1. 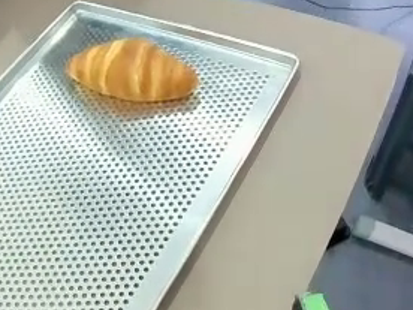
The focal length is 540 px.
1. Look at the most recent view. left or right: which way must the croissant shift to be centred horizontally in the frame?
right
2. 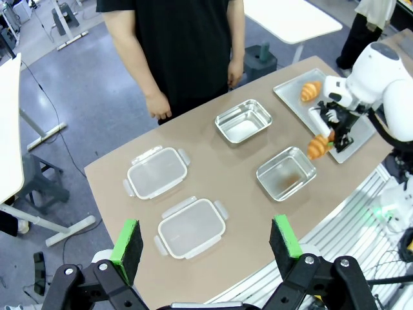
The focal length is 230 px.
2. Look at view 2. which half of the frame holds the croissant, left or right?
right
